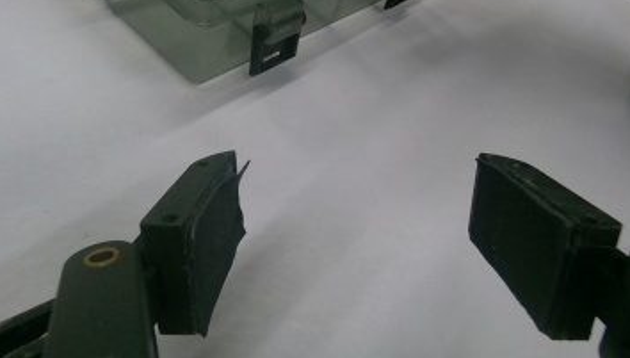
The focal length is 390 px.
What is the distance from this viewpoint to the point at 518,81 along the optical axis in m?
0.251

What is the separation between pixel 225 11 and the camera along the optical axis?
138mm

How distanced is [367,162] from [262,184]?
50 millimetres

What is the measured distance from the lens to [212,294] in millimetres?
81

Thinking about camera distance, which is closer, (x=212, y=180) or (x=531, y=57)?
(x=212, y=180)

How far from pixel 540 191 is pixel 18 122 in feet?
0.526

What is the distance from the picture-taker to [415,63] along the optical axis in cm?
22.6

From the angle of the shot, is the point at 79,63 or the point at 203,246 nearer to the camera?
the point at 203,246

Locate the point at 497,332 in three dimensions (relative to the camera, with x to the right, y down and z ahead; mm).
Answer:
(69, 58, 146)

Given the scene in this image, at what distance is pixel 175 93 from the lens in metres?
0.161

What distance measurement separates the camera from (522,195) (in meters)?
0.075

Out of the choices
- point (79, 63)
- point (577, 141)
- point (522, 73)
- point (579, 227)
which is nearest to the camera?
point (579, 227)

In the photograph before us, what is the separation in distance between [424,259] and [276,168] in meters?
0.069

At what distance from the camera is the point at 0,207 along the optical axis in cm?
11.8

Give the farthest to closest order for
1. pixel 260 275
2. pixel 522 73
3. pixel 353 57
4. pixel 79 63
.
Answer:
pixel 522 73 → pixel 353 57 → pixel 79 63 → pixel 260 275

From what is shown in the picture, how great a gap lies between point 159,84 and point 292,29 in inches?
2.41

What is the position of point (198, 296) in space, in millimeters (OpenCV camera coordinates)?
(-22, 22, 73)

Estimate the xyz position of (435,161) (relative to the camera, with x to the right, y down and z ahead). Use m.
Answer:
(0.058, -0.009, 0.187)

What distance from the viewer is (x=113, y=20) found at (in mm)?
172

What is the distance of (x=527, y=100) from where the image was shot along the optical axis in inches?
9.52

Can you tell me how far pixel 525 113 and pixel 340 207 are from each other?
150 mm

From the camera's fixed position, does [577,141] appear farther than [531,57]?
No

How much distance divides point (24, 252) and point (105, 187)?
0.029 m
